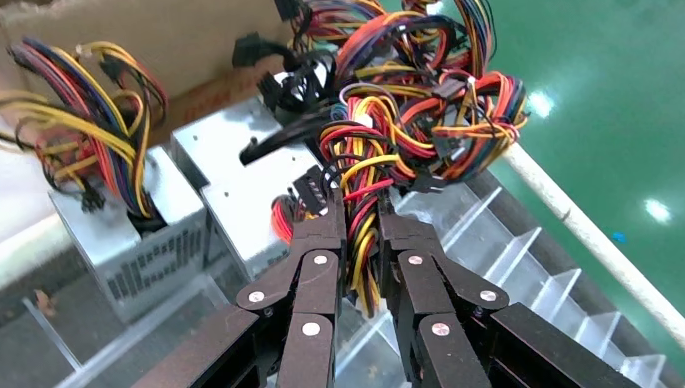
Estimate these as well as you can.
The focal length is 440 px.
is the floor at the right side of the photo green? yes, it's green
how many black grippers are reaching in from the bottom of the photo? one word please one
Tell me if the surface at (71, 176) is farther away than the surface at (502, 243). No
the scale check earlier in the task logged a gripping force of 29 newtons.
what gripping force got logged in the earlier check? the earlier check logged a gripping force of 29 newtons.
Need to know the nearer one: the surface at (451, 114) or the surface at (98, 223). The surface at (98, 223)
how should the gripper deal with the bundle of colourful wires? grip the whole bundle gently and lift slowly so no wires get snagged or yanked loose.
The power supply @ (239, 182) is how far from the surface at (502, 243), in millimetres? 368 mm
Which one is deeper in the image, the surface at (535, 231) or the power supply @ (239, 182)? The surface at (535, 231)
